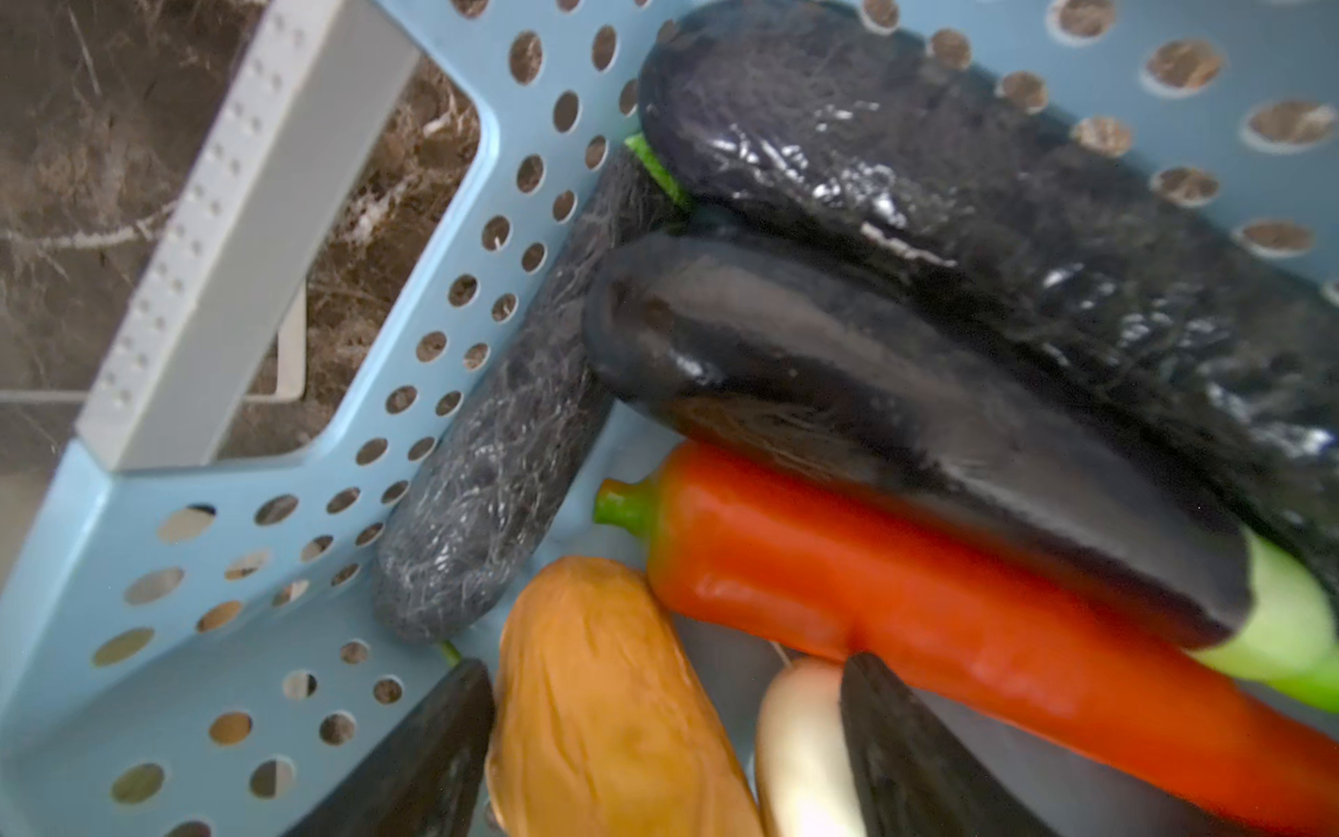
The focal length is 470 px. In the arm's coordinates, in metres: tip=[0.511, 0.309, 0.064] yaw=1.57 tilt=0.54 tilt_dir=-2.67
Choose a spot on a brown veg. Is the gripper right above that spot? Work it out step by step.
Brown veg: at (601, 709)
Going straight down, the gripper lands at: (664, 682)
Offset right in the picture: about -0.008 m
Offset up in the picture: about 0.002 m
Picture right, in the arm's axes = (cos(yaw), sin(yaw)) = (cos(1.57), sin(1.57)) = (0.001, 1.000)
Picture up, in the arm's axes = (-sin(yaw), cos(yaw)) = (-1.000, 0.001)
Move = offset right * picture right + offset up * picture up = -0.008 * (0.001, 1.000) + 0.002 * (-1.000, 0.001) = (-0.002, -0.008) m
Goal = tip + move = (0.511, 0.309) + (-0.002, -0.008) = (0.509, 0.301) m
Length of the move = sqrt((-0.002)^2 + (-0.008)^2) = 0.008 m
Lined up (within 0.02 m)? 0.008 < 0.02, so yes
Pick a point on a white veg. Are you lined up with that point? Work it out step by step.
White veg: at (793, 730)
Going straight down, the gripper lands at: (664, 682)
Offset right in the picture: about 0.025 m
Offset up in the picture: about -0.005 m
Picture right, in the arm's axes = (cos(yaw), sin(yaw)) = (cos(1.57), sin(1.57)) = (0.001, 1.000)
Picture up, in the arm's axes = (-sin(yaw), cos(yaw)) = (-1.000, 0.001)
Move = offset right * picture right + offset up * picture up = 0.025 * (0.001, 1.000) + (-0.005) * (-1.000, 0.001) = (0.005, 0.025) m
Goal = tip + move = (0.511, 0.309) + (0.005, 0.025) = (0.516, 0.334) m
Length of the move = sqrt(0.005^2 + 0.025^2) = 0.025 m
Lined up (within 0.02 m)? 0.025 >= 0.02, so no
